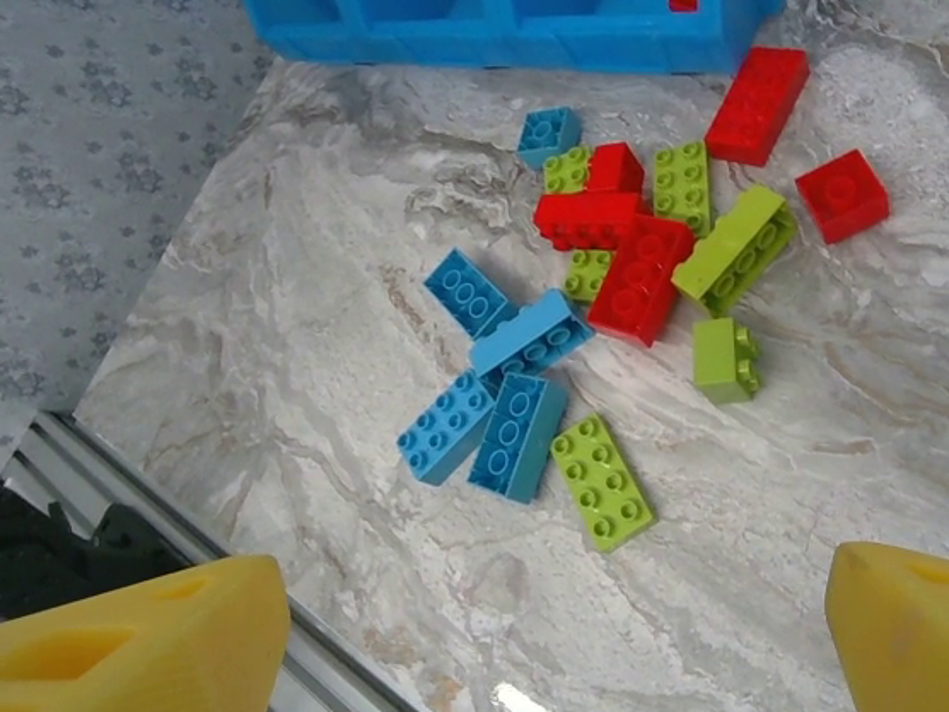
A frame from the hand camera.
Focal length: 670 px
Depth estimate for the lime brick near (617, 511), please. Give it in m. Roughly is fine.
It's about 0.32 metres away.

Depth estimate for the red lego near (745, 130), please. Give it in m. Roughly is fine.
It's about 0.35 metres away.

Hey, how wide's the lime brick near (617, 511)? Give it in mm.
Best guess: 29 millimetres.

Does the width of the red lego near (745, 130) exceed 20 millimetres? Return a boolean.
true

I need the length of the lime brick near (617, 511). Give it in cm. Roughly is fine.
6 centimetres or so.

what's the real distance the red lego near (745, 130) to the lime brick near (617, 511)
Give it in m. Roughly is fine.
Roughly 0.21 metres.

